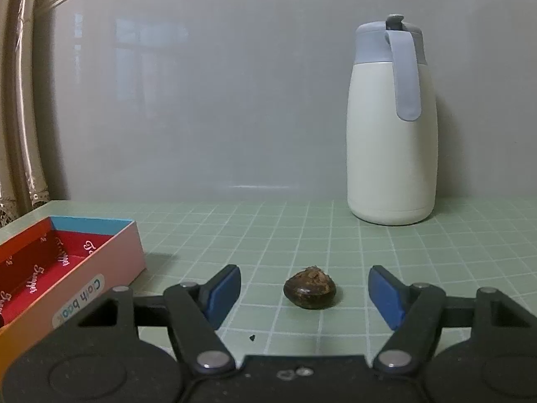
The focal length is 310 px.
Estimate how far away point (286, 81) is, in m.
0.483
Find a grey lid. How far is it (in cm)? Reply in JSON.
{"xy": [372, 46], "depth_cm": 33.9}
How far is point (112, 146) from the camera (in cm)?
56.8
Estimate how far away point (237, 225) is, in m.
0.423
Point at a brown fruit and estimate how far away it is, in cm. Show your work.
Pixel: (309, 287)
Edges: (296, 305), (327, 274)
Size in pixels = sqrt((327 - 296)**2 + (305 - 274)**2) = 44 px
True size ~ 3.6 cm
Depth = focal length * true size / size in pixels = 310 * 3.6 / 44 = 25.4 cm
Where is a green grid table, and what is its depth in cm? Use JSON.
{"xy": [478, 248], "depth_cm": 31.6}
